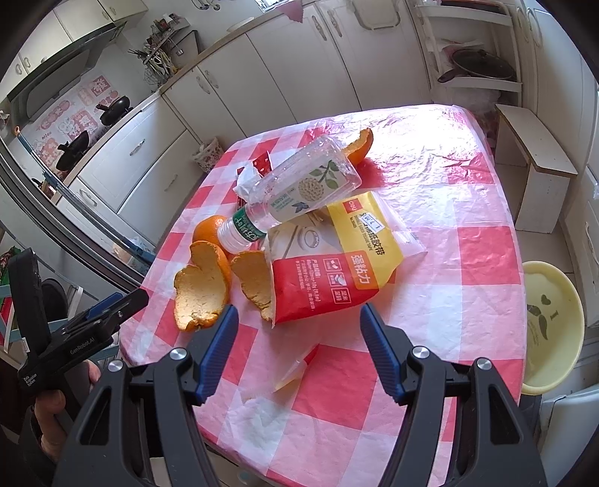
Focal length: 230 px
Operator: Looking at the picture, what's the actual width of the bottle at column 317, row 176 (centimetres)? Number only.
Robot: 5.0
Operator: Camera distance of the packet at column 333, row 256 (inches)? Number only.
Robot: 6.9
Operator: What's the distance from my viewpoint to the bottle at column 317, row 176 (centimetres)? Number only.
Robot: 19.9
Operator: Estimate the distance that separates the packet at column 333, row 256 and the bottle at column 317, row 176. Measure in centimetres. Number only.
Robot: 7.5
